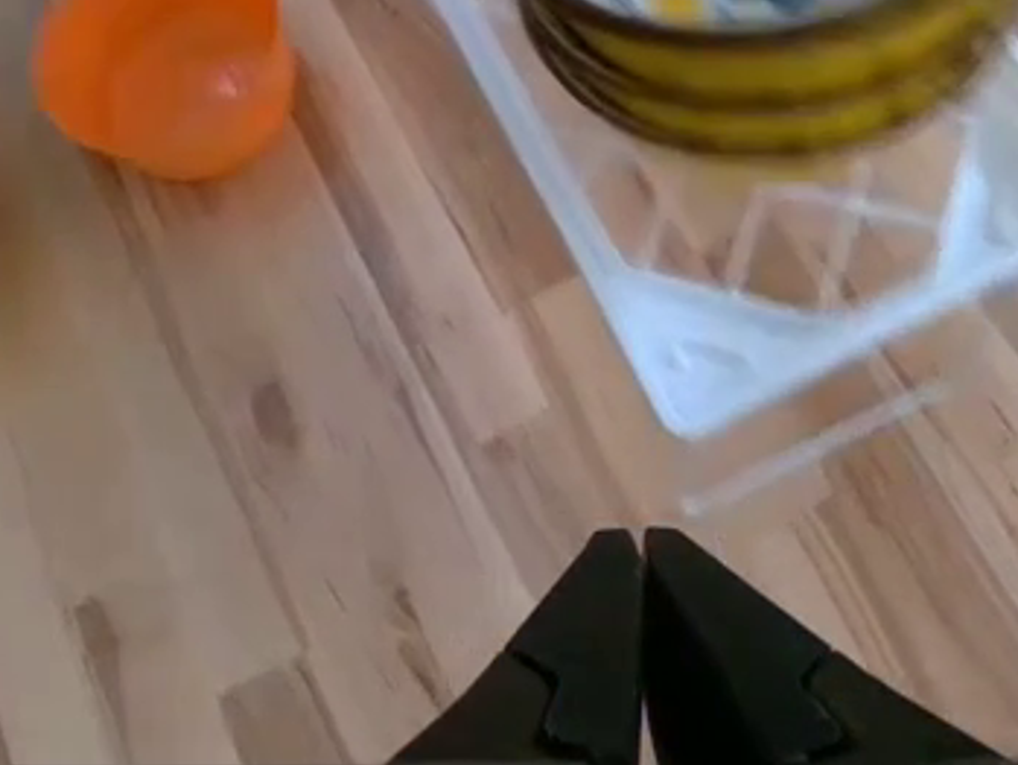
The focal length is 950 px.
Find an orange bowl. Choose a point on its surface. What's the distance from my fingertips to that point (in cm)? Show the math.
Where the fingertips would meet: at (652, 562), depth ≈ 10.9 cm
Orange bowl: at (161, 51), depth ≈ 47.1 cm
Ahead = object depth − fingertip depth = 47.1 − 10.9 = 36.2 cm
Right of the fingertips ≈ -21.0 cm
Down from the fingertips ≈ -19.4 cm
Distance = √(ahead² + right² + down²) = √(36.2² + (-21.0)² + (-19.4)²) = 46.1 cm
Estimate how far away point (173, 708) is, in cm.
38.2
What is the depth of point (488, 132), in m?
0.446
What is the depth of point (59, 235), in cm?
45.6
